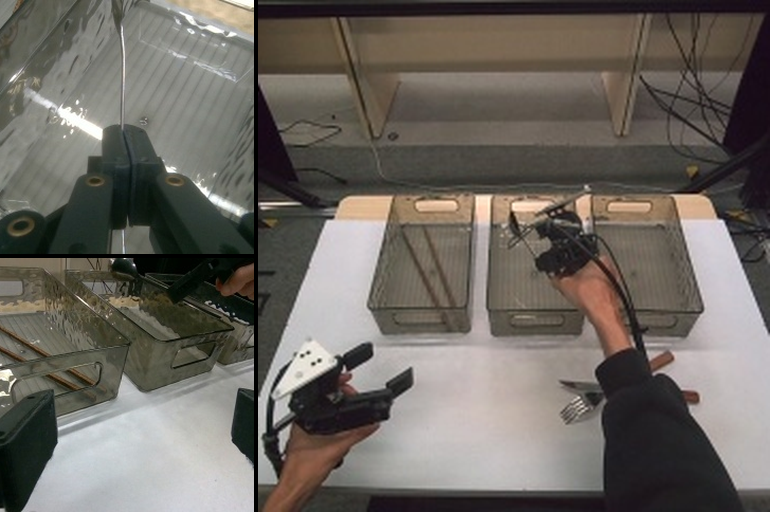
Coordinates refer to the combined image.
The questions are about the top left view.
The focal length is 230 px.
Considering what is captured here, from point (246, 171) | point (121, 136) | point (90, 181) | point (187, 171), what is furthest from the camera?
point (187, 171)

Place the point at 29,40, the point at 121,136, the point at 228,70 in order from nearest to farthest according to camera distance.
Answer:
the point at 121,136 < the point at 29,40 < the point at 228,70

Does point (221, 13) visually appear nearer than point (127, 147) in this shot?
No

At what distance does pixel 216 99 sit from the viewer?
21.9 cm

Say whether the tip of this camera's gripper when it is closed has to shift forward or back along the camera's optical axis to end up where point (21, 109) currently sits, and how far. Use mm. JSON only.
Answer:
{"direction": "forward", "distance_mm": 47}

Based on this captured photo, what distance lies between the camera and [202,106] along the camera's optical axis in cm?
21.7

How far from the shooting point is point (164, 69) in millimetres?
227

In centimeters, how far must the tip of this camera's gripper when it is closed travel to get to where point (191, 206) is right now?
5.7

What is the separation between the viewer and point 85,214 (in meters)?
0.056

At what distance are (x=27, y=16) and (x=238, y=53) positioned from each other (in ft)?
0.641

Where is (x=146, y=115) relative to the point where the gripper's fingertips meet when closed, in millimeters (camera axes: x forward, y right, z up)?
(99, 21, 17)

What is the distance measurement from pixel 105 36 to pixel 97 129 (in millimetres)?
97

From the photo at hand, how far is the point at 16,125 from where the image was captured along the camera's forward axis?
0.163 meters

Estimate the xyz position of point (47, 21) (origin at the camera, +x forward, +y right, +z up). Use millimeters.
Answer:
(184, -66, 87)

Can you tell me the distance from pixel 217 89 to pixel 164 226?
0.600 feet

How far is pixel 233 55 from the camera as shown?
0.235 metres

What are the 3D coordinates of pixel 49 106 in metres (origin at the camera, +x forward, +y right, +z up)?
(0.194, -0.068, 0.018)

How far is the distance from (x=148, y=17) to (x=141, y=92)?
0.294 feet

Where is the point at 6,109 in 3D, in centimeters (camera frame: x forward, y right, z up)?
(14.4, -7.9, 1.2)

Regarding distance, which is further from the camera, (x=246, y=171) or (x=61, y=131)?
(x=61, y=131)

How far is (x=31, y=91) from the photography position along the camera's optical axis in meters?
0.159

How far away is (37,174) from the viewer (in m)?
0.191

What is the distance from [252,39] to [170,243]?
0.237m

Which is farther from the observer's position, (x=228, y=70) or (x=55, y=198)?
(x=228, y=70)

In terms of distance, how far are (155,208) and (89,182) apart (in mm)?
23

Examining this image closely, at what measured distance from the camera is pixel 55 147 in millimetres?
199

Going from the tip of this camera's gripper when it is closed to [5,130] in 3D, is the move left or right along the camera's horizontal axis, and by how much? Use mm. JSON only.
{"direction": "left", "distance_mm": 81}
